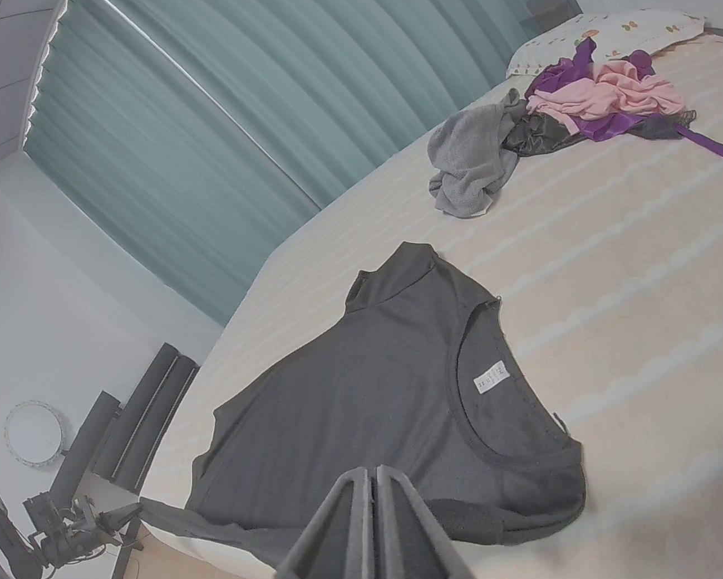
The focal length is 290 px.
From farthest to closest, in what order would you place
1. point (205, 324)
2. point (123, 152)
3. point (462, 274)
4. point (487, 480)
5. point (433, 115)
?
point (205, 324) > point (123, 152) > point (433, 115) > point (462, 274) > point (487, 480)

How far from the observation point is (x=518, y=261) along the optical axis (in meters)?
0.313

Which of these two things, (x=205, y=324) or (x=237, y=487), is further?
(x=205, y=324)

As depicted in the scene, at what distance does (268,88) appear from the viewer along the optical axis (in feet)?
4.745

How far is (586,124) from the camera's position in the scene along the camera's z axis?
14.14 inches

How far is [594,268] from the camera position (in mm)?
233

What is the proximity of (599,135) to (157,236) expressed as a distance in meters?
2.761

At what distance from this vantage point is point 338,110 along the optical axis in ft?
4.933

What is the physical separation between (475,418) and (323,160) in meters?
1.742

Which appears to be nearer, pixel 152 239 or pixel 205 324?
pixel 152 239

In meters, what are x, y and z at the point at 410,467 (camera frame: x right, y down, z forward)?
(0.043, 0.152, 0.218)

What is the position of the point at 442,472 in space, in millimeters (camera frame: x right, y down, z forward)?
(65, 144, 196)

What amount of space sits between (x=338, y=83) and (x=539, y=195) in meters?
1.488

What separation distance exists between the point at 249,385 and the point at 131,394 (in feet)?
6.806

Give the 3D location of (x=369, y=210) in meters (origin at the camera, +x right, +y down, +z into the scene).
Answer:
(0.025, -0.238, 0.869)

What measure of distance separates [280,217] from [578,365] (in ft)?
6.521

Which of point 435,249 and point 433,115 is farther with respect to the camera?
point 433,115

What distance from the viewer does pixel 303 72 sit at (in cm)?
138.5

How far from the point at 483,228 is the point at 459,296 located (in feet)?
0.488

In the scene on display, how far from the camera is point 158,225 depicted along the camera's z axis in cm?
208.1

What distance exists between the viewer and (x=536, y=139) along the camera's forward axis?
437 mm

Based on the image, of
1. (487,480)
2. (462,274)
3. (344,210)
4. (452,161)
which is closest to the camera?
(487,480)

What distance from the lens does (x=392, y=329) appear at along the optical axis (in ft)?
1.231
